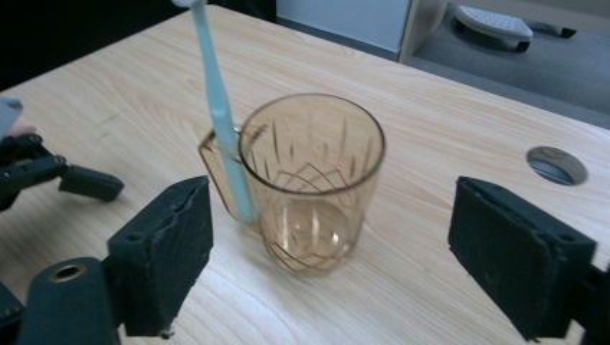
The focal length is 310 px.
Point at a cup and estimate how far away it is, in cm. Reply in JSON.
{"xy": [312, 141], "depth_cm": 21.7}
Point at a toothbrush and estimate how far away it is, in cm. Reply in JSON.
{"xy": [219, 105], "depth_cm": 17.3}
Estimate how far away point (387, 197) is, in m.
0.264
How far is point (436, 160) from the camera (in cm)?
29.4
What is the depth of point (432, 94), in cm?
36.6
